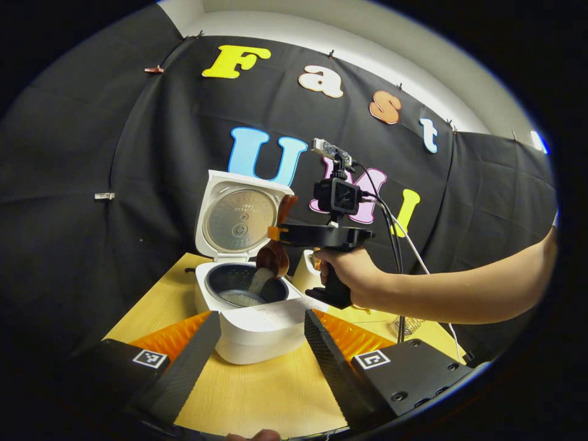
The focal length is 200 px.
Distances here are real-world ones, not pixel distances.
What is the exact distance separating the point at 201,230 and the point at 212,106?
631 mm

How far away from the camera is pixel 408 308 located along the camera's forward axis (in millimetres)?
200

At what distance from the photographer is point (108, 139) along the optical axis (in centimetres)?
45.4

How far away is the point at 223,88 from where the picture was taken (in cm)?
63.5

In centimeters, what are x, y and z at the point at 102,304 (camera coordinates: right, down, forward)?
(-88.9, 46.3, 51.2)

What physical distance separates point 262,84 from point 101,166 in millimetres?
799

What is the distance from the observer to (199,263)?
710 millimetres

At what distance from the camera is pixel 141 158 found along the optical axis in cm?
60.9

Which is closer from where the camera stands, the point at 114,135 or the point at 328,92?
the point at 114,135

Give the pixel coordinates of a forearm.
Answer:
[468, 288]

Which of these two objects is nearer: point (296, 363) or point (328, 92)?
point (296, 363)

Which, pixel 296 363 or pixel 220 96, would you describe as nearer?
pixel 296 363

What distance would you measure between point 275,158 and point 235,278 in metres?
0.549

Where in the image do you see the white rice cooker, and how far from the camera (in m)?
[259, 331], 0.260 m

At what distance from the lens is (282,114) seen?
731mm

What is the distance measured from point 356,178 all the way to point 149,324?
0.986m

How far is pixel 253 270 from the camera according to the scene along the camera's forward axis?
51.8cm

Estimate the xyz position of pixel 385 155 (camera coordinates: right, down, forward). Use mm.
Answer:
(485, -373, 892)

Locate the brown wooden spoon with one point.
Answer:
(274,257)

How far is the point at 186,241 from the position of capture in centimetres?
74.2
